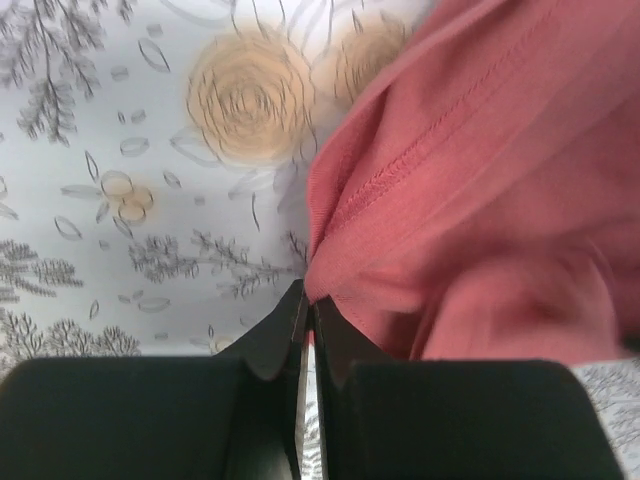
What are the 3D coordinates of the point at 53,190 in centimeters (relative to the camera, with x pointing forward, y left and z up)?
(12.3, 8.2, 1.7)

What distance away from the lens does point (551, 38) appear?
117 mm

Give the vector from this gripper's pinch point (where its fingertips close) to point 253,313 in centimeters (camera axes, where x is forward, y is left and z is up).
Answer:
(0.3, 2.1, -0.9)

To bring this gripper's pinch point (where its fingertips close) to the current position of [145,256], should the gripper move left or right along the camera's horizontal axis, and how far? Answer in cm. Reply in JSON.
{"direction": "left", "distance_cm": 5.7}

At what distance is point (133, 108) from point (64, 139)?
0.023 metres

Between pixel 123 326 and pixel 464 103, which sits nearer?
pixel 464 103

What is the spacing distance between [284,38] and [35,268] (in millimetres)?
112

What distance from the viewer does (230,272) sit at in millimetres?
144

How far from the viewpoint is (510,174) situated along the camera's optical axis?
139 mm

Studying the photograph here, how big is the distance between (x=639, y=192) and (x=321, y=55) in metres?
0.133

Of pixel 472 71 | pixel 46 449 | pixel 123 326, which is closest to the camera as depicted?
pixel 46 449

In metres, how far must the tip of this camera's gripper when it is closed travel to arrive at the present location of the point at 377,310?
0.029

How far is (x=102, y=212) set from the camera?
5.06 inches

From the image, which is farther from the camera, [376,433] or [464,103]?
[464,103]

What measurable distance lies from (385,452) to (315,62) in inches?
4.63

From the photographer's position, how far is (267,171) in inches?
5.22

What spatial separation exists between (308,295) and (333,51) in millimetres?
77

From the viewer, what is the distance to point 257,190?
0.441ft

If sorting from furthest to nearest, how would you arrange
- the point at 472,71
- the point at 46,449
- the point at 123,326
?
1. the point at 123,326
2. the point at 472,71
3. the point at 46,449

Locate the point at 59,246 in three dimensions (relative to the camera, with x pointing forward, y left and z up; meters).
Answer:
(0.130, 0.085, -0.001)

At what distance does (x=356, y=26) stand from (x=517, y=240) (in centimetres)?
9.8

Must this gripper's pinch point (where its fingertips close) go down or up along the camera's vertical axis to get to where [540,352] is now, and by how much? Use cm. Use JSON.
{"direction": "down", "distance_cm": 2.7}

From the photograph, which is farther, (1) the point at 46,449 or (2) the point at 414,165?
(2) the point at 414,165

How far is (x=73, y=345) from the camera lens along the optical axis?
0.145 metres

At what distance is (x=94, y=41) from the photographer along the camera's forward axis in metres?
0.110

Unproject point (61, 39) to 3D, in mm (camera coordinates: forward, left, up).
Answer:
(109, 70, 57)

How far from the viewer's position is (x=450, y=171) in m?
0.124
